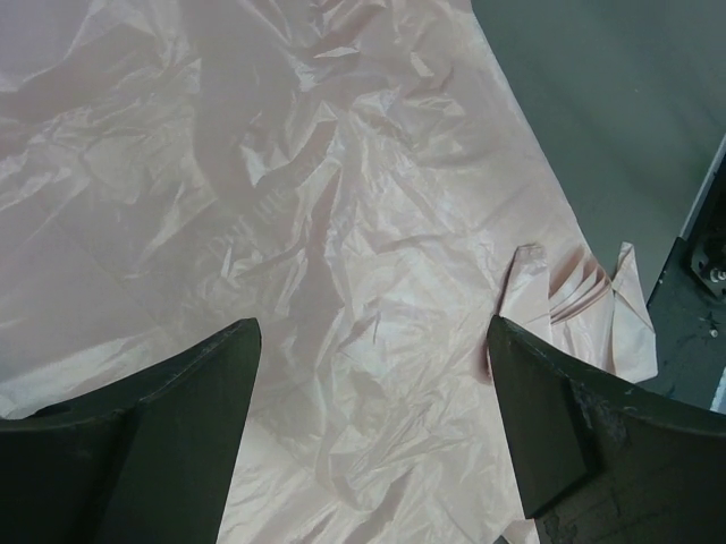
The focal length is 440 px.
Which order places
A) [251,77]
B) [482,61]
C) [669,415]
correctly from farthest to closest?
[482,61], [251,77], [669,415]

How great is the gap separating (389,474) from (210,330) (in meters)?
0.138

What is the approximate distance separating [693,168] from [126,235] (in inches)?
18.39

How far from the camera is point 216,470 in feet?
0.364

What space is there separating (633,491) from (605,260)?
0.326 metres

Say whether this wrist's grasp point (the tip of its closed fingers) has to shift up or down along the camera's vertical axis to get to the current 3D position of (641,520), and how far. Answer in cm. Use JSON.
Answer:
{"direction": "down", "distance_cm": 1.9}

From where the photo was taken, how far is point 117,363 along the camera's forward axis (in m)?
0.210

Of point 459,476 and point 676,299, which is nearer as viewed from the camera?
point 459,476

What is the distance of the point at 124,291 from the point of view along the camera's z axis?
0.697ft

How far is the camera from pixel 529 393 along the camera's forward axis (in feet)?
0.364

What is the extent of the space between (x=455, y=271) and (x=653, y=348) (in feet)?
0.681

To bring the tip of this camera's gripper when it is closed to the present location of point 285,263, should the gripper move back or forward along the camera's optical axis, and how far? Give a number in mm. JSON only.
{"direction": "forward", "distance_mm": 96}

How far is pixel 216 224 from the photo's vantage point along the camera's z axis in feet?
0.759

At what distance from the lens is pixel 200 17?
9.09 inches

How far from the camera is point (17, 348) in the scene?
195 millimetres

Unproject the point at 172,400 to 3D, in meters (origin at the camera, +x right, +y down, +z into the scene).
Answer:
(-0.039, 0.025, 0.088)

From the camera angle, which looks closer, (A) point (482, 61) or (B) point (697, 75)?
(A) point (482, 61)

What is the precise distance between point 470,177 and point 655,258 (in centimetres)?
20.2

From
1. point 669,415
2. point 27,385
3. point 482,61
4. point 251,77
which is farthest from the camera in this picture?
point 482,61

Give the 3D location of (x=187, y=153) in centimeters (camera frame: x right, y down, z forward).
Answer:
(-9.3, -6.1, 22.7)

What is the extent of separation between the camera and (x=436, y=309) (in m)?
0.285

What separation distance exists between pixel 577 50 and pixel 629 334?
0.233 m

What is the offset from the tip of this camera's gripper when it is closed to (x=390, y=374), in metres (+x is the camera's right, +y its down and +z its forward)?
(0.012, 0.043, 0.121)

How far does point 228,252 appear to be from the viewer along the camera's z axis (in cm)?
23.3

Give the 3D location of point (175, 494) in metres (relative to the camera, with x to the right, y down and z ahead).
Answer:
(-0.039, 0.045, 0.089)

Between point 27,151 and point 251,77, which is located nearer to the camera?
point 27,151

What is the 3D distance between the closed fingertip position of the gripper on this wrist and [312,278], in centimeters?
10.9
